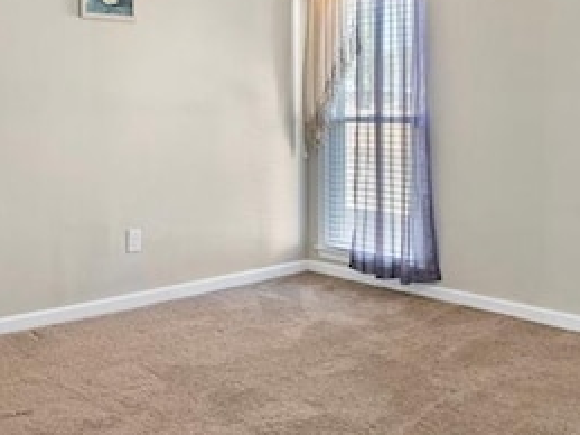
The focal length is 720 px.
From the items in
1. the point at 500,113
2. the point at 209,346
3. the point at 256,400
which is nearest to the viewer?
the point at 256,400

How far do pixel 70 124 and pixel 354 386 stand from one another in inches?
73.0

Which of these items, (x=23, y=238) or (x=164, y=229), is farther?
(x=164, y=229)

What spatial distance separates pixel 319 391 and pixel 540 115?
1951mm

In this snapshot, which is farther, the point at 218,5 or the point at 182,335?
the point at 218,5

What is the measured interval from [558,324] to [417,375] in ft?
3.76

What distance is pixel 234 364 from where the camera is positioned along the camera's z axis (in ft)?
10.5

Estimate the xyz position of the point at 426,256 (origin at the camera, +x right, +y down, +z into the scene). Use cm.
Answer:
(75, 20, 439)

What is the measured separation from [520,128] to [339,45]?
3.92ft

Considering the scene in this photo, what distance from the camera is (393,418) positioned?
2.76 meters

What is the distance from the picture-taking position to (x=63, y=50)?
349cm

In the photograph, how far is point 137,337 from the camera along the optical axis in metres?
3.47

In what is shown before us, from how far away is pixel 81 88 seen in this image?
360 centimetres

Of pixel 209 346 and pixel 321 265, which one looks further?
pixel 321 265

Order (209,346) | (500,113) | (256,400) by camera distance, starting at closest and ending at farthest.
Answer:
1. (256,400)
2. (209,346)
3. (500,113)

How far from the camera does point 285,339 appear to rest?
3.57 m

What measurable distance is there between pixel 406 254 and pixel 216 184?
1.18 m

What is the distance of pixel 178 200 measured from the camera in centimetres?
418

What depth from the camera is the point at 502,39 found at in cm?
402

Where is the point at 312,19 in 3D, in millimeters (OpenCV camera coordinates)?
(142, -1313, 4726)

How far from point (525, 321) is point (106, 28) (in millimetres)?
2659

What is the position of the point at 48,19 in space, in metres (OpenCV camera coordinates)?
(-1.22, -1.00, 3.40)

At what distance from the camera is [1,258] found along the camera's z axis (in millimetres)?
3365
